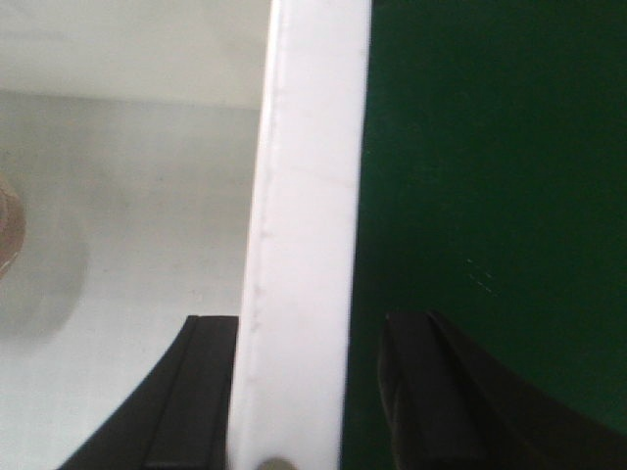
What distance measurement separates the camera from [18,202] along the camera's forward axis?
301mm

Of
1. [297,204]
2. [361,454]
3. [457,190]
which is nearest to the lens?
[297,204]

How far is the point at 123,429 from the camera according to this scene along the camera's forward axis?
75mm

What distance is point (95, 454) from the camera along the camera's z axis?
0.069 meters

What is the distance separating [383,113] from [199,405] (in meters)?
0.380

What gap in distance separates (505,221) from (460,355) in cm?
32.8

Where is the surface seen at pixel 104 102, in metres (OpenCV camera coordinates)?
(-0.134, -0.075, 0.310)

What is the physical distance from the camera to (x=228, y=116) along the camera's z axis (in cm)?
31.0

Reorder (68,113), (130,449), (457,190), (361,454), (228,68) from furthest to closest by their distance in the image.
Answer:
(457,190), (361,454), (68,113), (228,68), (130,449)

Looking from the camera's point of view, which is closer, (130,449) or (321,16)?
(130,449)

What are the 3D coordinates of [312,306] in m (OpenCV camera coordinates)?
(-0.001, 0.016, 0.087)

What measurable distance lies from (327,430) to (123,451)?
30 millimetres

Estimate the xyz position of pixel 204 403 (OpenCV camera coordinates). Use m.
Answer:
(-0.019, 0.031, 0.082)

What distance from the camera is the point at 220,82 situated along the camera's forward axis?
0.272m

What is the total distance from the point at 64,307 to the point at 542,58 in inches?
16.87

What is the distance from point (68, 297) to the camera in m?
0.292

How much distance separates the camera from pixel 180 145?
0.306 metres

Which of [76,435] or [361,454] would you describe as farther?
[361,454]

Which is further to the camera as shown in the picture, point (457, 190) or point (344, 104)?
point (457, 190)

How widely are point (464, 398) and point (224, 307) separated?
22.1cm

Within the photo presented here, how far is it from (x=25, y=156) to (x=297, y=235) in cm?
28.8

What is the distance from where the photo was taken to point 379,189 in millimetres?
411

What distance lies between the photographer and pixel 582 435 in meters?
0.070
